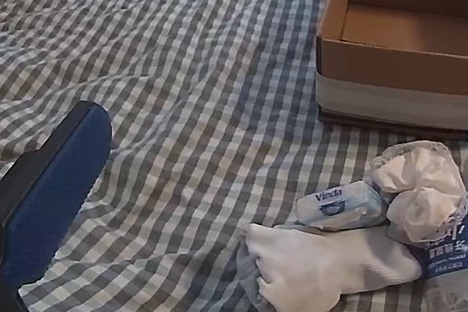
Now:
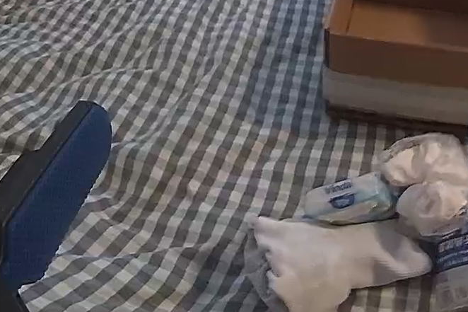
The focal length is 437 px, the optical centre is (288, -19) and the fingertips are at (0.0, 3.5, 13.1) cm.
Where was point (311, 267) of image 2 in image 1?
[302, 273]
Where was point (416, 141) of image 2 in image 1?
[406, 148]
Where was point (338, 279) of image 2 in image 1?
[329, 285]
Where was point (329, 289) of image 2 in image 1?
[319, 294]
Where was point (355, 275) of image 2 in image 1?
[345, 281]
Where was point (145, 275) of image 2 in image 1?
[141, 280]
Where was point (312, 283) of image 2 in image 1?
[302, 289]
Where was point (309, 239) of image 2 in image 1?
[300, 245]
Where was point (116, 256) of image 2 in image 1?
[112, 262]
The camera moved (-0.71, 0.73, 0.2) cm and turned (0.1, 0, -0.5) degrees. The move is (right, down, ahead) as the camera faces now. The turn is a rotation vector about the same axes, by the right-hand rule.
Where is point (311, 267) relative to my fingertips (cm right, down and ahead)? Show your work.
In image 1: (302, 273)
Lens distortion: too large to triangulate
Estimated depth ≈ 22.2 cm
Right of the camera ≈ 1.4 cm
Down from the camera ≈ 17.2 cm
Offset = (right, down, depth) - fingertips = (1.4, 17.2, 22.2) - (0.0, 3.5, 13.1) = (1.4, 13.7, 9.1) cm
Between the fingers? no
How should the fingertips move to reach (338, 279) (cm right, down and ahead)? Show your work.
In image 1: (329, 285)
Lens distortion: too large to triangulate
Estimated depth ≈ 22.6 cm
Right of the camera ≈ 3.2 cm
Down from the camera ≈ 18.7 cm
Offset = (right, down, depth) - fingertips = (3.2, 18.7, 22.6) - (0.0, 3.5, 13.1) = (3.2, 15.2, 9.5) cm
Between the fingers? no
